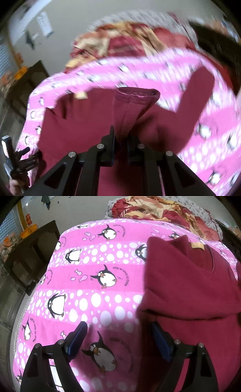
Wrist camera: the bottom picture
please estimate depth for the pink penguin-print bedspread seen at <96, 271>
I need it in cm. The camera is 19 centimetres from the pink penguin-print bedspread seen at <96, 271>.
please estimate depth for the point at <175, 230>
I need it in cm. The camera is 20 centimetres from the point at <175, 230>.
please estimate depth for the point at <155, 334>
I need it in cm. The camera is 10 centimetres from the point at <155, 334>.
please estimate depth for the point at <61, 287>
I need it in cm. The camera is 17 centimetres from the point at <61, 287>.
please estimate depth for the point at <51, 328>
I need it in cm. The camera is 13 centimetres from the point at <51, 328>.
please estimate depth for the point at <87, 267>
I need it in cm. The camera is 19 centimetres from the point at <87, 267>.
